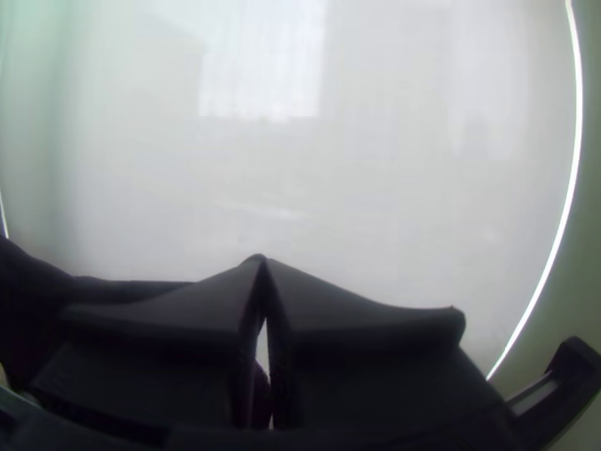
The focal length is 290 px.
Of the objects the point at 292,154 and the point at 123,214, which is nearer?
the point at 292,154

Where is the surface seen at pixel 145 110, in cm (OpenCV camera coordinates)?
(-32.4, -23.8, 50.5)

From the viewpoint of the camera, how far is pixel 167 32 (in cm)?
44.6

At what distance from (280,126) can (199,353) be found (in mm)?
497

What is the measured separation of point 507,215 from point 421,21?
1.412 feet

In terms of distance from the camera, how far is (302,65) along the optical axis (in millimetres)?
454

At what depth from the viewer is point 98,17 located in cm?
43.2

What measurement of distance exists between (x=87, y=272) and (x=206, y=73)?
26.06 inches

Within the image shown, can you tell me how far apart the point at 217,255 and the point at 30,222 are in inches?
29.08

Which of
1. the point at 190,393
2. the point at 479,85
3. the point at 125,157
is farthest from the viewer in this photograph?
the point at 125,157

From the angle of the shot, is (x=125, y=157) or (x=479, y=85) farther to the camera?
(x=125, y=157)

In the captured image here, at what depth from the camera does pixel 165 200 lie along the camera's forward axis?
564 mm

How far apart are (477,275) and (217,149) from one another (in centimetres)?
61.7

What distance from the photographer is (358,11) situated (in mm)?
407

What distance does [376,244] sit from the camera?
1.796 ft

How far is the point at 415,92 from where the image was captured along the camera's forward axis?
1.472 ft

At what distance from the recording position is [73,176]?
0.574 m

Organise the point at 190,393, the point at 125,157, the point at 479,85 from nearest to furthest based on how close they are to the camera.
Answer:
the point at 190,393
the point at 479,85
the point at 125,157

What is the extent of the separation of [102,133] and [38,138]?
0.309 metres

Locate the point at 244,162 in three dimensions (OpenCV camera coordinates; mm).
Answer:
(-103, -118, 521)

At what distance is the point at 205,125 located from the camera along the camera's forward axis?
50.5cm

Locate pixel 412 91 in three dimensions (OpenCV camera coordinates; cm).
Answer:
(21.0, -23.3, 44.9)

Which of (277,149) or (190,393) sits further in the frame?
(277,149)
